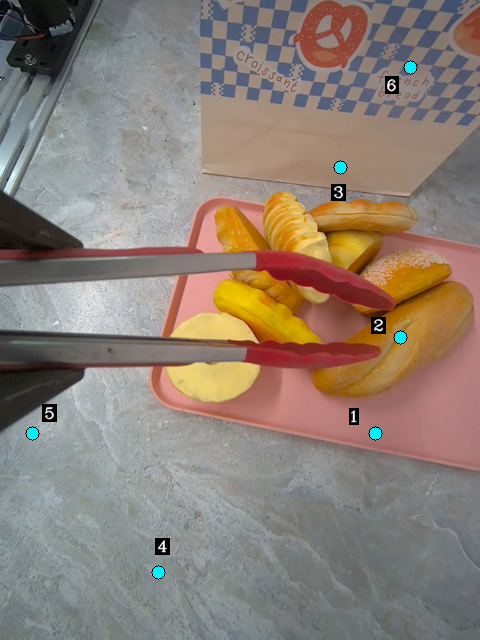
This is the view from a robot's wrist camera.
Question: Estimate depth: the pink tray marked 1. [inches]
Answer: 12.1 inches

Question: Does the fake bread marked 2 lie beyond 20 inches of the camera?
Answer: No

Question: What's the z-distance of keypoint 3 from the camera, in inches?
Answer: 13.2 inches

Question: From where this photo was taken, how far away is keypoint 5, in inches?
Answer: 10.7 inches

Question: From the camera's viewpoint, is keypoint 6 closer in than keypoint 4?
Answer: Yes

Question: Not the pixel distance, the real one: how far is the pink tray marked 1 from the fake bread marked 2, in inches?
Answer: 4.3 inches

